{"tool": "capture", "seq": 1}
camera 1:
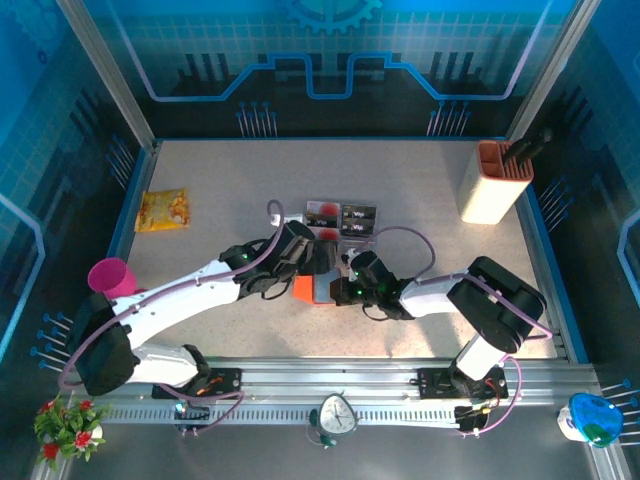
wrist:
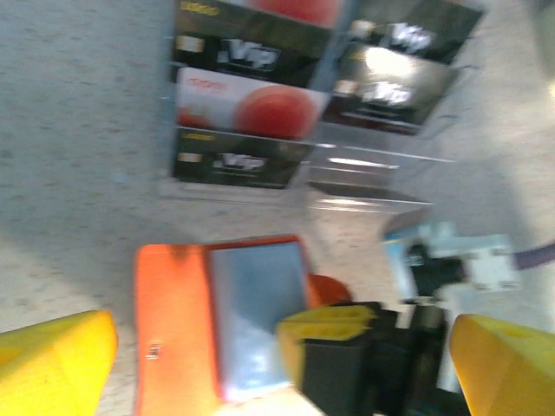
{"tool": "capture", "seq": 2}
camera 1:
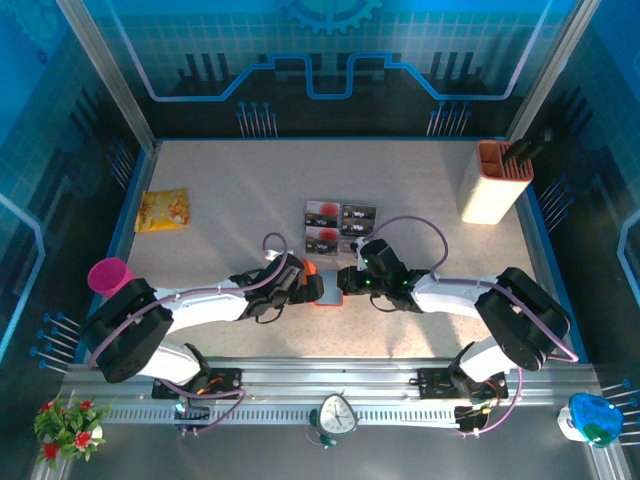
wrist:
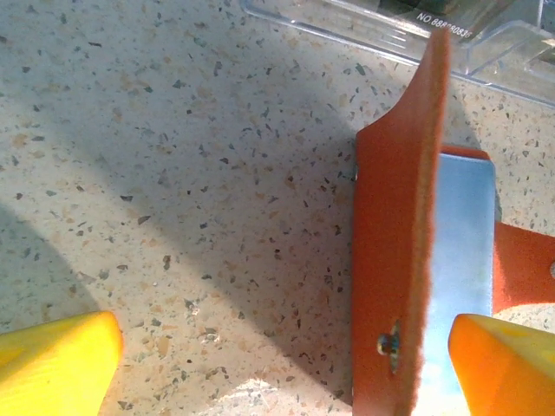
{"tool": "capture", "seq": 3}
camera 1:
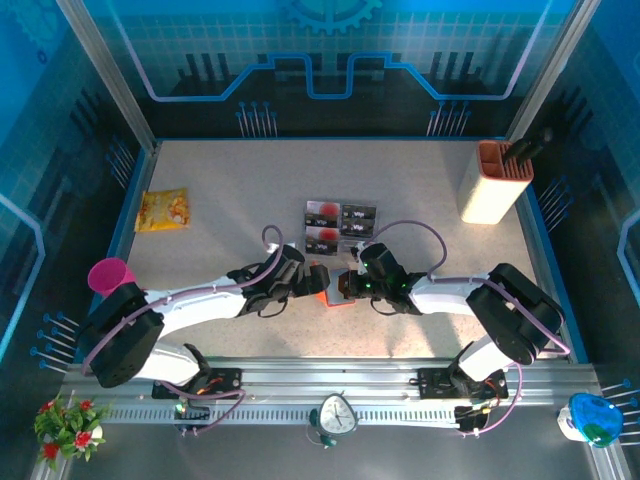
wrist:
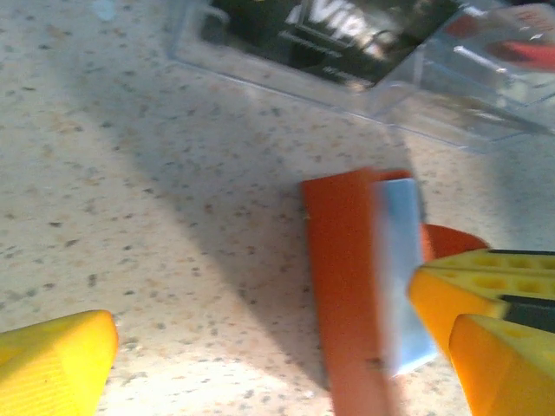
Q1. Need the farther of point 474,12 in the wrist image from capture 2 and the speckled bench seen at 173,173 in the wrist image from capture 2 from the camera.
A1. point 474,12 in the wrist image from capture 2

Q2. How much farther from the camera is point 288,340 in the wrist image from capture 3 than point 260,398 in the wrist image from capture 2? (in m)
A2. 0.037

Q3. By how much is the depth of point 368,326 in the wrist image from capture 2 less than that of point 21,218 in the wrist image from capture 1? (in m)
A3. 0.095

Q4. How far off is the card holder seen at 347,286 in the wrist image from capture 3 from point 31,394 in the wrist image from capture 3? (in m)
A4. 0.101

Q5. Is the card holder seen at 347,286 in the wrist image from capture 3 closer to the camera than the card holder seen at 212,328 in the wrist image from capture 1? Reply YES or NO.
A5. YES

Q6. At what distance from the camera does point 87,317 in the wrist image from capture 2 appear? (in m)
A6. 0.083

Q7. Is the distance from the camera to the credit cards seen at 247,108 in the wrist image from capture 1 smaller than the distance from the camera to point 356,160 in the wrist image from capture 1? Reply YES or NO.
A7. YES

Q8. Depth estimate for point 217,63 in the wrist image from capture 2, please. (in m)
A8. 0.107

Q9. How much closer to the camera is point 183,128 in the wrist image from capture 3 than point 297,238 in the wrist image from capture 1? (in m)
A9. 0.130

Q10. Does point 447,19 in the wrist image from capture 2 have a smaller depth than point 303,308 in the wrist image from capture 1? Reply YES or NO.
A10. YES

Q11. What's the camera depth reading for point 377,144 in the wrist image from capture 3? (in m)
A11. 0.175

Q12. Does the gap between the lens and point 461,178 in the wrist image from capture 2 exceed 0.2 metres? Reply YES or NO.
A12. NO

